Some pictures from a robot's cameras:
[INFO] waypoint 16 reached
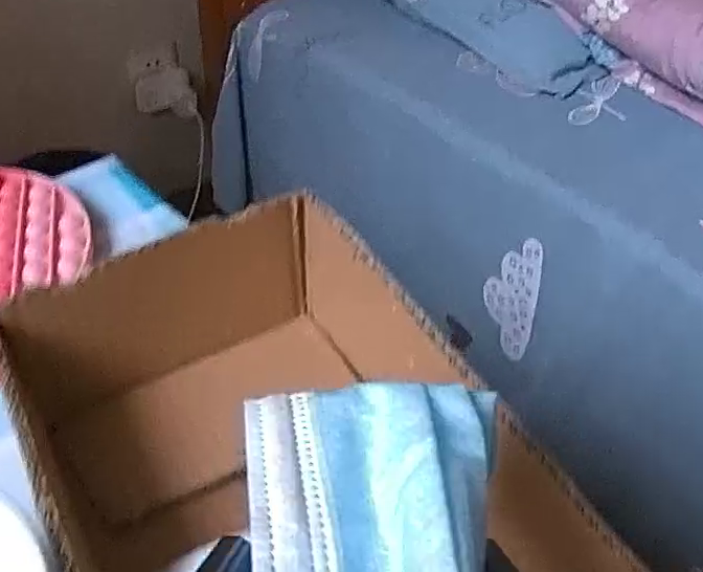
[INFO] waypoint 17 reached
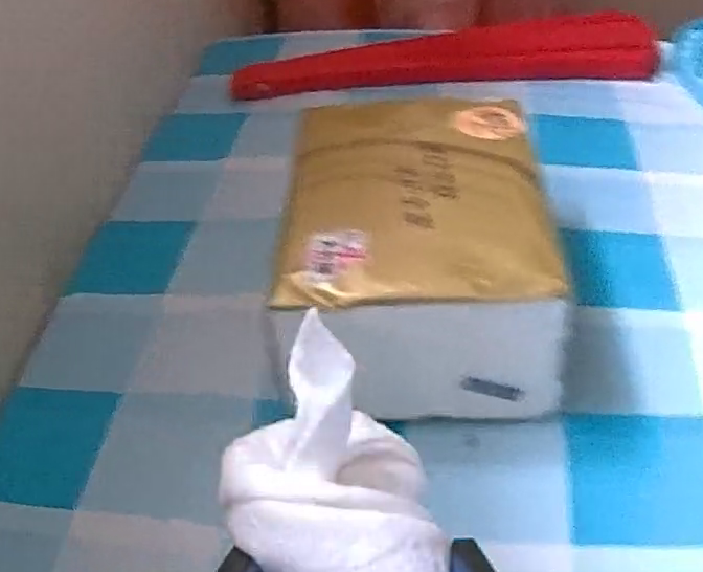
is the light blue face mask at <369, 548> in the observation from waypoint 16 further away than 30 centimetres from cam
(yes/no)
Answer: No
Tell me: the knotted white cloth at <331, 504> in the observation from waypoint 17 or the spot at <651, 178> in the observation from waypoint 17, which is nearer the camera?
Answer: The knotted white cloth at <331, 504> in the observation from waypoint 17 is in front.
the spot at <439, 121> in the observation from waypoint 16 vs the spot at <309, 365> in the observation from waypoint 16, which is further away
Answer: My answer is the spot at <439, 121> in the observation from waypoint 16.
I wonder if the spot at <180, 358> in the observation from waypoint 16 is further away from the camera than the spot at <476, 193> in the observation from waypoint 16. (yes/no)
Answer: No
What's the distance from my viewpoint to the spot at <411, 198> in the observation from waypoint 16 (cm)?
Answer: It's roughly 83.2 centimetres from the lens.
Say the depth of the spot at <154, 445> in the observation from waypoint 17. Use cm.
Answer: It's 27.4 centimetres away.
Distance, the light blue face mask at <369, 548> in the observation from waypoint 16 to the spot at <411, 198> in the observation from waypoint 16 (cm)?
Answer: I'd say 71.9 centimetres.
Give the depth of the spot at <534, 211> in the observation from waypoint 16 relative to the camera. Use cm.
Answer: It's about 69.3 centimetres away.
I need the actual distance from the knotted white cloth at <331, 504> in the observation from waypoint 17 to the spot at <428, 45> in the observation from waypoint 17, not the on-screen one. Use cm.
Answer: Around 41.1 centimetres, point to point.
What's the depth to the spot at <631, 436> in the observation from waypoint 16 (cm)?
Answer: I'd estimate 66.9 centimetres.
